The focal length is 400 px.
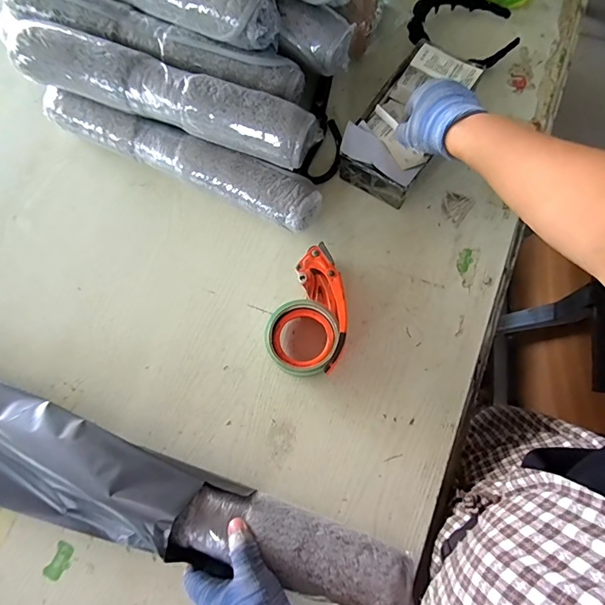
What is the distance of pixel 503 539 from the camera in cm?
24.4

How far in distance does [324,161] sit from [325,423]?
0.357m

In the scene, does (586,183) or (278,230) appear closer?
(586,183)

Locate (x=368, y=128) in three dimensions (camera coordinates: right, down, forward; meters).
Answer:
(0.088, -0.231, 0.532)

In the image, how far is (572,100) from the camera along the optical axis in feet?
5.332

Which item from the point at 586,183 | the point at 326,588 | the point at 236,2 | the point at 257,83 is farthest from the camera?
the point at 257,83

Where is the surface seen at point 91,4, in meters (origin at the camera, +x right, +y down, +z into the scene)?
(-0.262, -0.370, 0.495)

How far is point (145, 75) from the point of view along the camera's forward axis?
480mm

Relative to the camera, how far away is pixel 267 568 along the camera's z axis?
1.273 feet

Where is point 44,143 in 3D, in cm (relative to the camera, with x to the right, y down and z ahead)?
(-38.4, -23.7, 59.6)

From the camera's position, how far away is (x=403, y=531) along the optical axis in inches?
17.68

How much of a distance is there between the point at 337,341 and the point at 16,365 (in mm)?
409

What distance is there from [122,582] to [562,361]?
90.6 centimetres

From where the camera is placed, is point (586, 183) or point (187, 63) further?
point (187, 63)

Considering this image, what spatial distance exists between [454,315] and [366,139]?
0.844 feet

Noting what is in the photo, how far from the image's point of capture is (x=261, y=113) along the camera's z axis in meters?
0.465

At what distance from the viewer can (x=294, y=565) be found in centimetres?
38.9

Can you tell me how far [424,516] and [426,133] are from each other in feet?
1.406

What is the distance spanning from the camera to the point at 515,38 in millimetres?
577

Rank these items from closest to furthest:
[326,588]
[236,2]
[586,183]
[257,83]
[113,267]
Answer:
[586,183], [326,588], [236,2], [257,83], [113,267]

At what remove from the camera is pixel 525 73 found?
589 mm

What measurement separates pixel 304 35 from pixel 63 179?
39.4 centimetres
